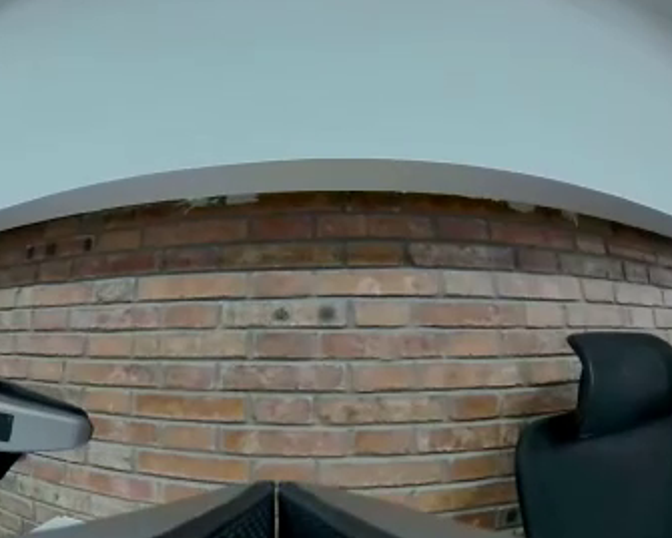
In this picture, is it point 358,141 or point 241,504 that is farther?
point 358,141

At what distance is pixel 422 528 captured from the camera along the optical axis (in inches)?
2.52

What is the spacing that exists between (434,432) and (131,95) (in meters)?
0.876

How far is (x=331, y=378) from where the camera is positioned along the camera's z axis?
1.665 feet

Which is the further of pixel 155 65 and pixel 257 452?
pixel 155 65

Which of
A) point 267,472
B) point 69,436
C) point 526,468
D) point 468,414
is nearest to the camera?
point 69,436

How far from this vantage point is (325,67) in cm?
54.3

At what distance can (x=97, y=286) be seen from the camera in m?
0.517

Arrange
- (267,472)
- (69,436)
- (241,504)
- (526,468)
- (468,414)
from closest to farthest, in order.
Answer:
(241,504)
(69,436)
(526,468)
(267,472)
(468,414)

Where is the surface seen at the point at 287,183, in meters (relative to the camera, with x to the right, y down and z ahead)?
(-0.081, -0.151, 0.532)

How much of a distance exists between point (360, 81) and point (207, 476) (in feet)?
2.534

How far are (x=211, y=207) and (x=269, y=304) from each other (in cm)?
23.5

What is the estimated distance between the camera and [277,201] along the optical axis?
597mm

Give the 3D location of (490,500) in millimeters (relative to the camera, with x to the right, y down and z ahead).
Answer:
(318, 424, 462)

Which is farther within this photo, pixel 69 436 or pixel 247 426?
pixel 247 426

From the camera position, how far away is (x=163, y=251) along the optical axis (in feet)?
1.805

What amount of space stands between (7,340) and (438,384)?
967 mm

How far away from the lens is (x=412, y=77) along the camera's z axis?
551 mm

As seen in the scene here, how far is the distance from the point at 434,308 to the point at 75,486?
82.3 centimetres

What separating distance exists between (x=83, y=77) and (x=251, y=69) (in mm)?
426

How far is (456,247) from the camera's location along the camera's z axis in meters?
0.601

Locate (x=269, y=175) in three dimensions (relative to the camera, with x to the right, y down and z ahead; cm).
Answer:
(-10.7, -15.9, 50.4)

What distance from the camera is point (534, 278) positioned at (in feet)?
1.972
